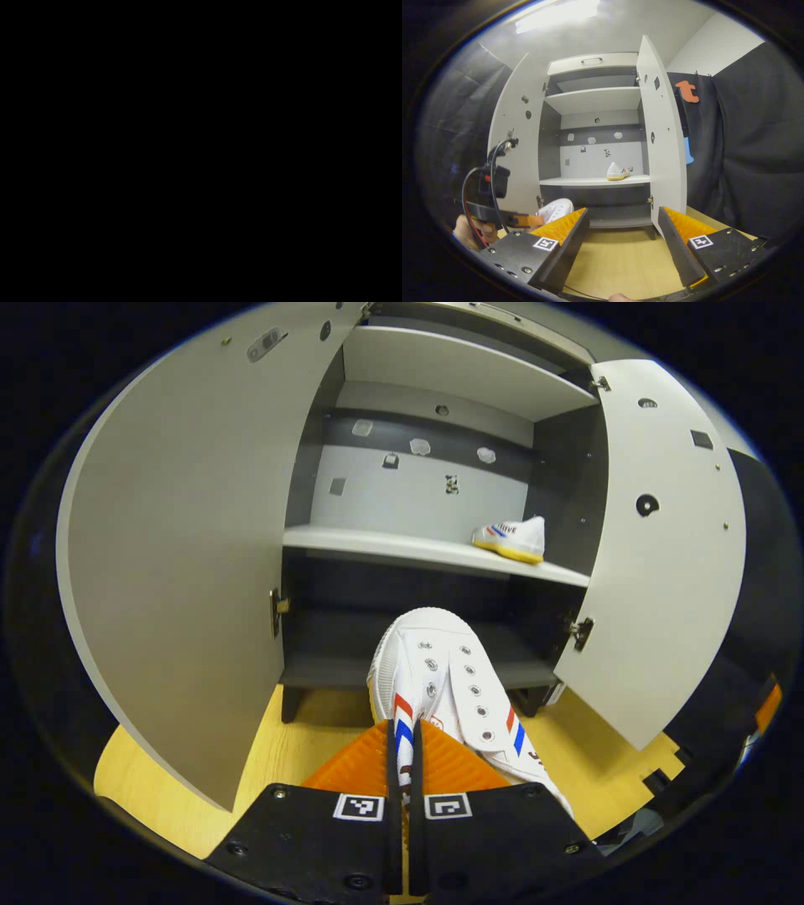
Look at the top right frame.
Which lies at a shorter distance from the camera: the lifted shoe at x=557, y=208 or the cabinet at x=597, y=138? Answer in a sentence.
Answer:
It's the lifted shoe.
Along the camera's viewing axis, how much farther is the spot at pixel x=631, y=132 than the shelved shoe at x=617, y=172? Answer in a sentence.
Answer:
It's 0.316 metres deeper.
Between the spot at pixel x=539, y=153 and the spot at pixel x=677, y=201, which is further from where the shot was taken? Tell me briefly.
Answer:
The spot at pixel x=539, y=153, by depth.
Can you tell me whether the spot at pixel x=642, y=245 or the spot at pixel x=733, y=180 is closer to the camera? Answer in a sentence.
Answer:
The spot at pixel x=642, y=245 is closer to the camera.
distance the shelved shoe at x=617, y=172 and the lifted shoe at x=557, y=208
Answer in a sentence.
Answer:
I get 0.270 metres.
